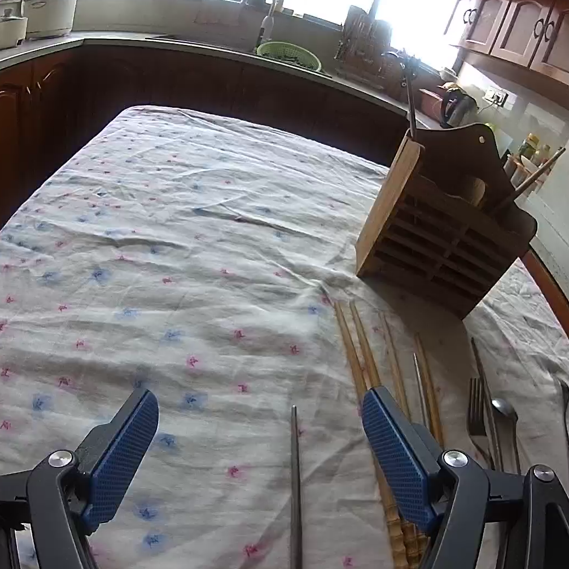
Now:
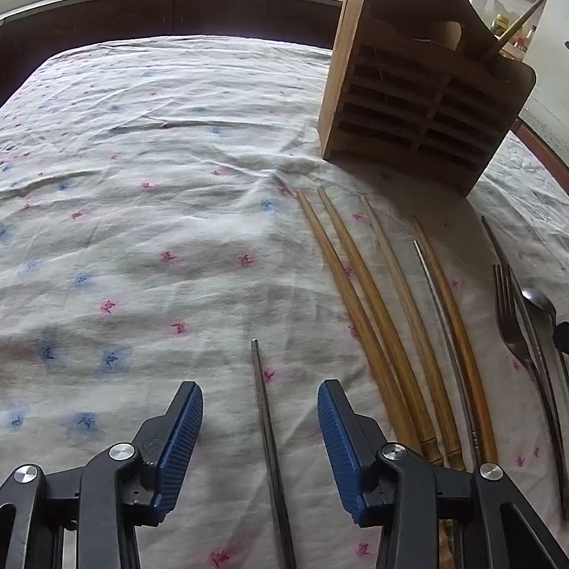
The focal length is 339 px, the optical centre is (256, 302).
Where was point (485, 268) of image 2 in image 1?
[465, 380]
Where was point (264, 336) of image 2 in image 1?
[301, 405]
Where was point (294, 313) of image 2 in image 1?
[323, 393]
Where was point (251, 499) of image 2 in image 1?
[279, 512]
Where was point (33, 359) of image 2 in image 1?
[125, 385]
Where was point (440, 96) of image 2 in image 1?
[456, 241]
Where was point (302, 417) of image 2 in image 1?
[318, 464]
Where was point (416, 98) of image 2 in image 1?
[438, 240]
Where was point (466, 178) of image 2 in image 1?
[465, 305]
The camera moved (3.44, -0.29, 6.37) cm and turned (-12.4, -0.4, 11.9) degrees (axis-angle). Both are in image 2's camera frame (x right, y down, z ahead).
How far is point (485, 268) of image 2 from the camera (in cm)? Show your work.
In image 1: (465, 380)
Lens distortion: too large to triangulate
Depth ≈ 20.1 cm
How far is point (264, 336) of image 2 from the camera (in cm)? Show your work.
In image 1: (301, 405)
Lens distortion: small
Without the rotation = (301, 405) rotated by (12.4, 0.4, -11.9) degrees = (314, 318)
Shift in x = 314 − 264 = 50 px
Pixels from centre = 314 − 256 = 58 px
Depth = (focal length × move right − pixels from centre × move ahead) ÷ shift = (339 × 3.44 − 58 × 6.37) ÷ 50 = (1166.16 − 369.46) ÷ 50 = 796.7 ÷ 50 = 15.9 cm
